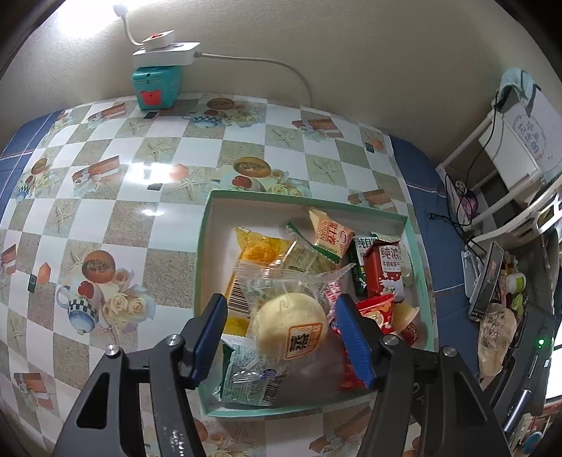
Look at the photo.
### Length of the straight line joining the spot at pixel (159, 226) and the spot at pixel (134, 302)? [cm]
Close to 9.2 centimeters.

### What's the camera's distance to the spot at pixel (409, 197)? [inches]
It's roughly 14.4 inches from the lens.

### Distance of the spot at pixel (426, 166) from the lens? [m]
0.462 meters.

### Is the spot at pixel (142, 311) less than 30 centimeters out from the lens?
yep

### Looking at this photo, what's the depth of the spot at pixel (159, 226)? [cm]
22.4 centimeters, roughly.

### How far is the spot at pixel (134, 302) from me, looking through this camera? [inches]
The camera is 7.1 inches from the spot at pixel (134, 302).

